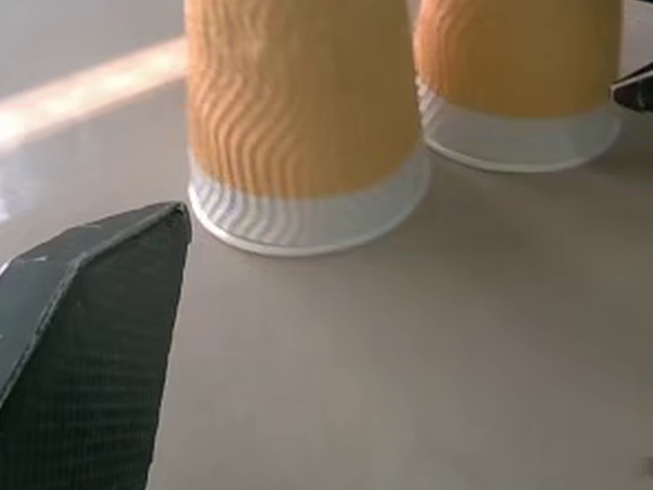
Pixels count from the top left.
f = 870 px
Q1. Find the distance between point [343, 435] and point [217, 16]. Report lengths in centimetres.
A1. ~10.8 centimetres

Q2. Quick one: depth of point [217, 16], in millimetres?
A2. ~222 millimetres

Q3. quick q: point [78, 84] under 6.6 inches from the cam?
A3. no

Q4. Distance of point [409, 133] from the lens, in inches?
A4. ~9.8 inches

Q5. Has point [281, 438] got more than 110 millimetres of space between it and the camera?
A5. yes

